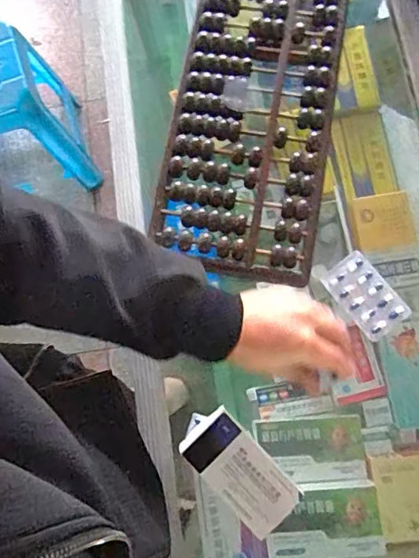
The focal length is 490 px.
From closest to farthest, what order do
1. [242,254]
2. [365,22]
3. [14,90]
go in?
1. [242,254]
2. [365,22]
3. [14,90]

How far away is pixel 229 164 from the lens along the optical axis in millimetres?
547

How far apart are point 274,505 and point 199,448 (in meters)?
0.087

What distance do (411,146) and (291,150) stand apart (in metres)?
0.277

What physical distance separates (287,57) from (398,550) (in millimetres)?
619

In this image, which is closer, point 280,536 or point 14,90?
point 280,536

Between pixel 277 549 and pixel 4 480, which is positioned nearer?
pixel 4 480

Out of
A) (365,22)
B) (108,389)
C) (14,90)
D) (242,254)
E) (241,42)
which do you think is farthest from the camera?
(14,90)

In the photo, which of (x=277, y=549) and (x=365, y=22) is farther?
(x=365, y=22)

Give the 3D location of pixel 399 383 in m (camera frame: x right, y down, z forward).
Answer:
(0.258, 0.141, 0.680)

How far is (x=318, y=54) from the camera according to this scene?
0.567m

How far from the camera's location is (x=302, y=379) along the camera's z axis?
48.5 centimetres

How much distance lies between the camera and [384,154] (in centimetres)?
74.8

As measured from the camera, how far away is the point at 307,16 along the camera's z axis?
57.8 cm

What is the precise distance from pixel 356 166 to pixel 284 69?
0.243 metres

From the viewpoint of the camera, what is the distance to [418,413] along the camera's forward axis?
0.668m

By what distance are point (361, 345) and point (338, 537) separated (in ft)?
0.795

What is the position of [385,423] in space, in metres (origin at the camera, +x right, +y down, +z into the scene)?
(0.238, 0.194, 0.675)

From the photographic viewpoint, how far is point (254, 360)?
439 millimetres

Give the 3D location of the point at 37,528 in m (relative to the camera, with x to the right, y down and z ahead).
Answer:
(-0.069, 0.100, 0.202)

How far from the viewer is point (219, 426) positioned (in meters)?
0.484

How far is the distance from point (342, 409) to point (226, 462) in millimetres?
272

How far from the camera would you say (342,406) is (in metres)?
0.693
